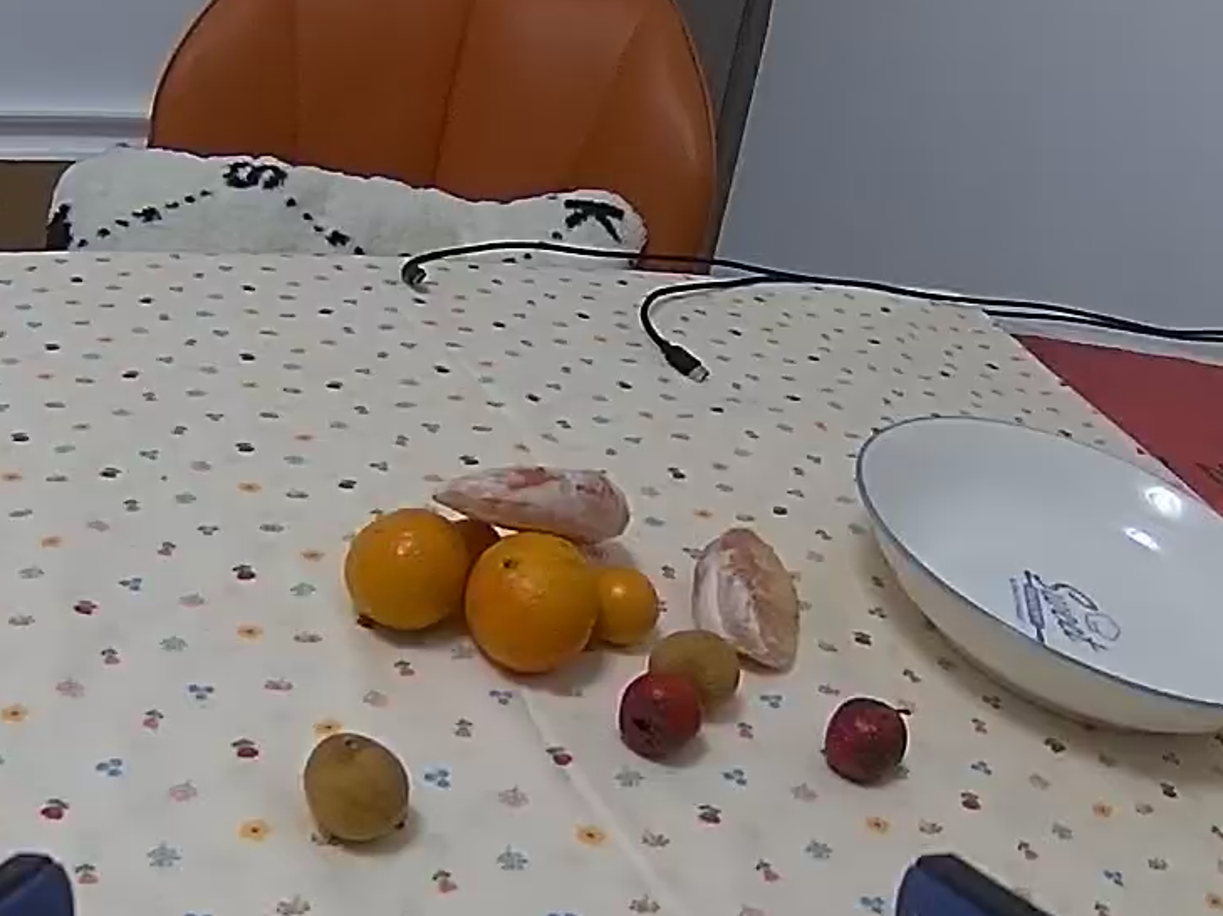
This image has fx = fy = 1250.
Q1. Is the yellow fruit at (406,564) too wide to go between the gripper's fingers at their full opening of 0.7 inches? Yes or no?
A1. yes

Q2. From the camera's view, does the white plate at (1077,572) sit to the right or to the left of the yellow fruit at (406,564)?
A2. right

